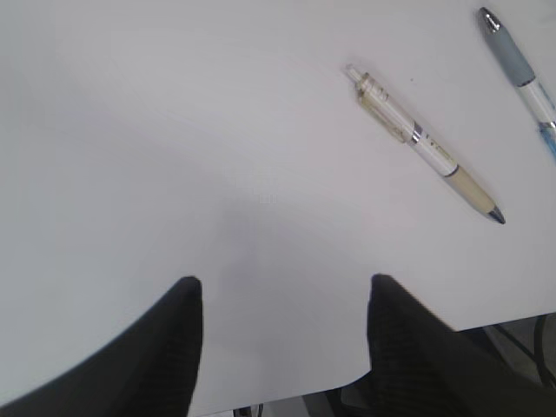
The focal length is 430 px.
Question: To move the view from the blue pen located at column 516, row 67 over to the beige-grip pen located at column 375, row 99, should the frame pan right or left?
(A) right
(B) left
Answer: B

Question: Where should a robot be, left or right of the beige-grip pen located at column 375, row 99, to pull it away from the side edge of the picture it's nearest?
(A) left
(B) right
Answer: A

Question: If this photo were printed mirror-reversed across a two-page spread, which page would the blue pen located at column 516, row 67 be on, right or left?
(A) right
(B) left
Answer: B

